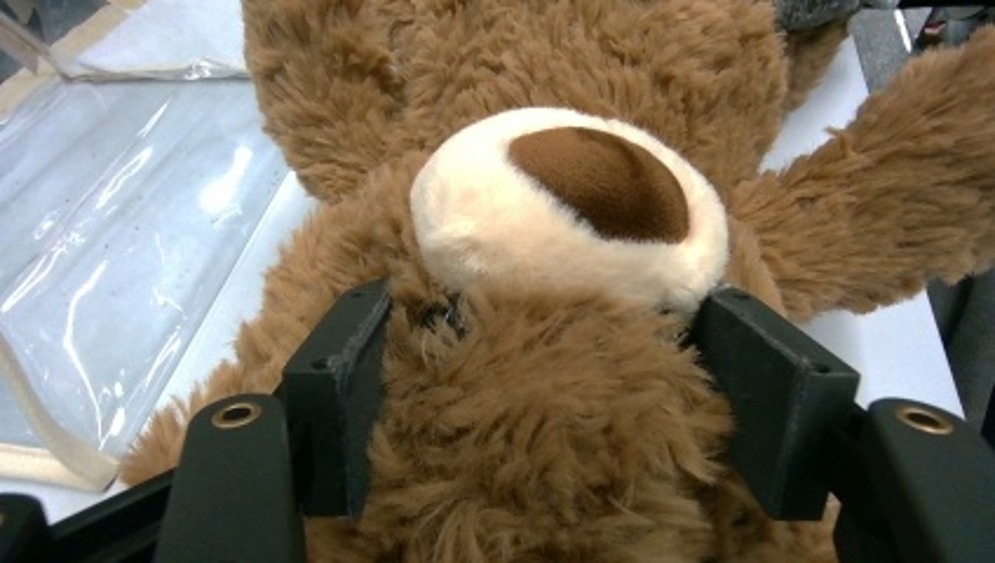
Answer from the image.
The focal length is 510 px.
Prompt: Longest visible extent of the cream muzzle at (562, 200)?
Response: 0.060 m or so.

